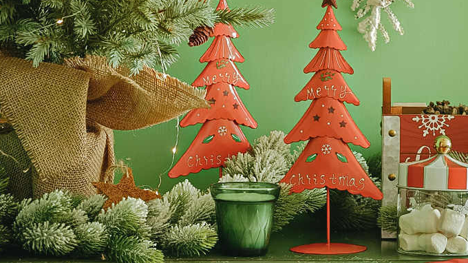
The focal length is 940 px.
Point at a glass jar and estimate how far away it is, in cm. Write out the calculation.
Location: (440, 204)
Opposite edges: (437, 254), (444, 135)
Size in the image = sqrt((444 - 437)^2 + (254 - 135)^2) = 119 px
Actual size: about 16.3 cm
Distance = focal length * actual size / size in the image = 940 * 16.3 / 119 = 128.8 cm
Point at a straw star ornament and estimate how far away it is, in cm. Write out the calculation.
Location: (124, 190)
Opposite edges: (97, 189), (160, 195)
Size in the image = sqrt((160 - 97)^2 + (195 - 189)^2) = 63 px
Actual size: about 8.9 cm
Distance = focal length * actual size / size in the image = 940 * 8.9 / 63 = 132.8 cm
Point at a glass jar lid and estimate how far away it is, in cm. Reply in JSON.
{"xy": [441, 172], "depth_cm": 128.1}
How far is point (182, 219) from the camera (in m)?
1.31
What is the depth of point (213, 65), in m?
1.54
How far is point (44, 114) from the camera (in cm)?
122.0
